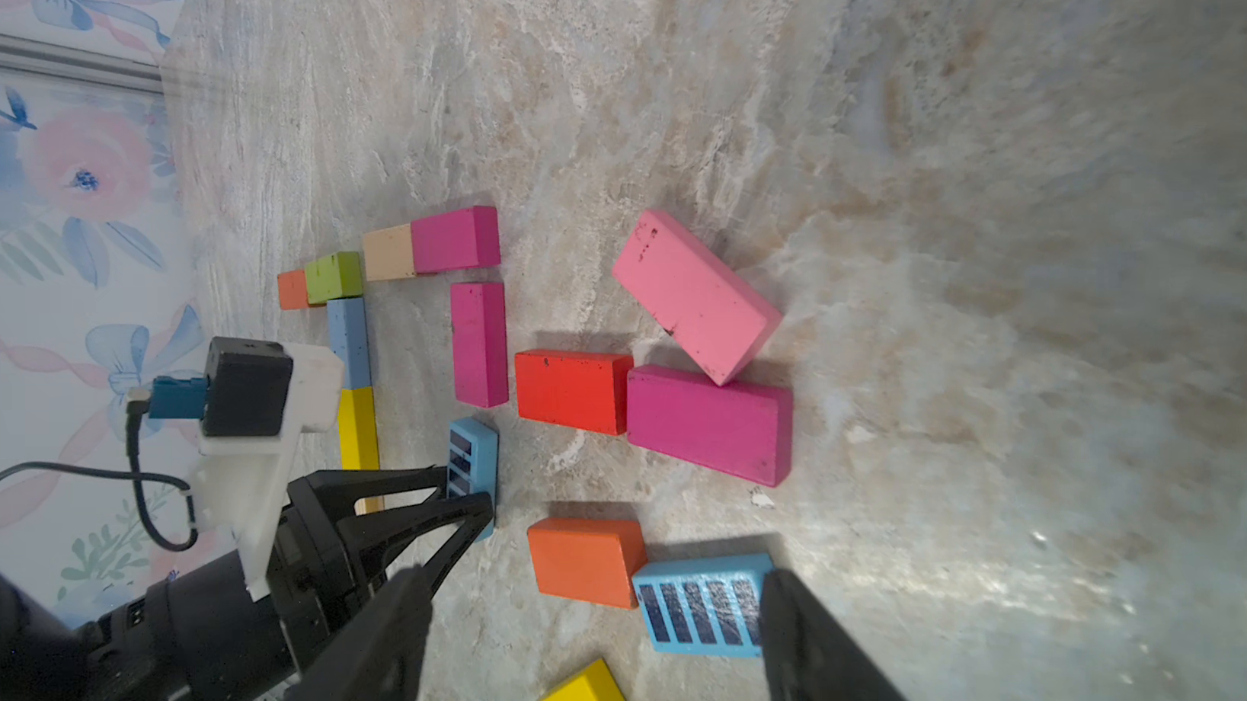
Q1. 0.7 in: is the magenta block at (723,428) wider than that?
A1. Yes.

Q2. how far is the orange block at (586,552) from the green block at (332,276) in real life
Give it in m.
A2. 0.263 m.

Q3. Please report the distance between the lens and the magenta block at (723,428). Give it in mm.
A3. 181 mm.

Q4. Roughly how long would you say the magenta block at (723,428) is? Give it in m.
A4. 0.063 m.

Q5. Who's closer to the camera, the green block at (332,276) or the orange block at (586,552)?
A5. The orange block.

